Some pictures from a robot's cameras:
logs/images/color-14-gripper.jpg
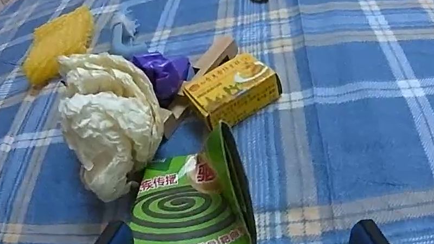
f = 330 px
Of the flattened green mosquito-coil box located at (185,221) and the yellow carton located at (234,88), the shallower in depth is the flattened green mosquito-coil box.
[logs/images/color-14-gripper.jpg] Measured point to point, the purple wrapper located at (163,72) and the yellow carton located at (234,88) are 3.7 cm apart.
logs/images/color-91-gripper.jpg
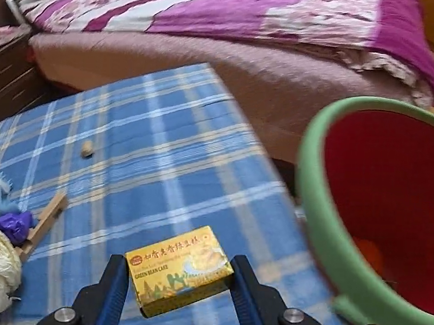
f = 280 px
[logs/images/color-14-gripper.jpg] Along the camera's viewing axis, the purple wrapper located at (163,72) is 16.3 cm out.
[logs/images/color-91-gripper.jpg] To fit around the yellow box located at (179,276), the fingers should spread 4.0 cm.
